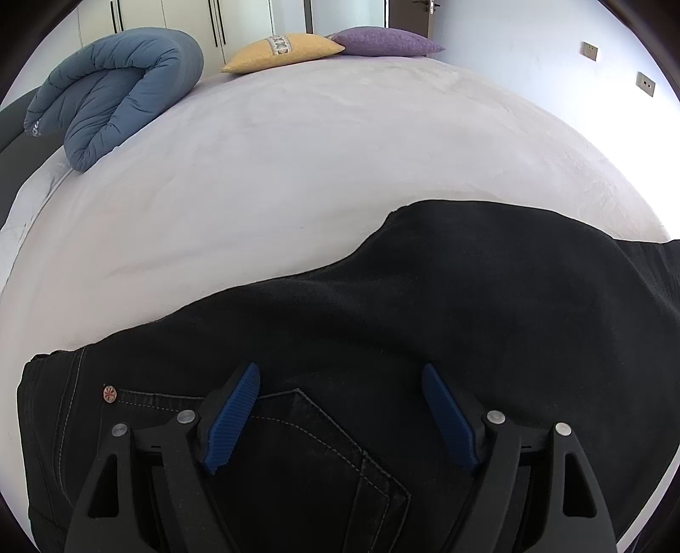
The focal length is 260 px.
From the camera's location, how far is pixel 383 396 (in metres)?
0.103

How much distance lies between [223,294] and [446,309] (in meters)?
0.112

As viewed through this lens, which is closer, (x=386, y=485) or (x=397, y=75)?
(x=386, y=485)

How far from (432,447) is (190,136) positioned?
46.7 cm

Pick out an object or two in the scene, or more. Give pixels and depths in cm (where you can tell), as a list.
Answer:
- purple pillow [382, 41]
- white bed [297, 169]: 21.7 cm
- yellow pillow [284, 51]
- back pocket [322, 430]: 9.8 cm
- rolled blue duvet [114, 93]

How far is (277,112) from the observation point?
31.4cm

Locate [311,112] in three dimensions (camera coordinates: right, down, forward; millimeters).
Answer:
(-41, -249, 301)

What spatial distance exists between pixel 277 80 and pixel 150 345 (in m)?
0.636

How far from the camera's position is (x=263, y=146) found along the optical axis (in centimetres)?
25.2

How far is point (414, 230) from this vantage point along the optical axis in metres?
0.141

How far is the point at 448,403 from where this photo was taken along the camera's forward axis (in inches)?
3.10

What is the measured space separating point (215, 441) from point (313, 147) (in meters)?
0.261

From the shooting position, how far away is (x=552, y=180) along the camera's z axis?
0.211 meters

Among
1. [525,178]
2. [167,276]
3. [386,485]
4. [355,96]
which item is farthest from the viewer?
[355,96]

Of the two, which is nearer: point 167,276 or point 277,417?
point 277,417

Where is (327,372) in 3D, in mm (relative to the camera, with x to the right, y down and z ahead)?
(-6, 34, 109)

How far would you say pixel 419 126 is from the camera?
26.4 cm

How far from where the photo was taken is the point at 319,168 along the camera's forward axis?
0.216 metres
